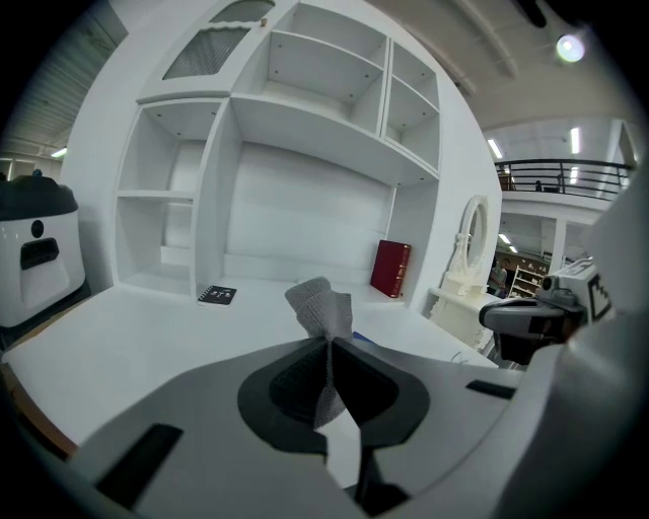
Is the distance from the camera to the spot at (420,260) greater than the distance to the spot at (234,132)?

yes

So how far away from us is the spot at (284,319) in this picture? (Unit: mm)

341

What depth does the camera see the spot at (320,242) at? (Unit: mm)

640

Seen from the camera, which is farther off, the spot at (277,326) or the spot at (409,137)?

spot at (409,137)

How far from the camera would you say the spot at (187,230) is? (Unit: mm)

466

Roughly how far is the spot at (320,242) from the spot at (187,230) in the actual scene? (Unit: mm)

545

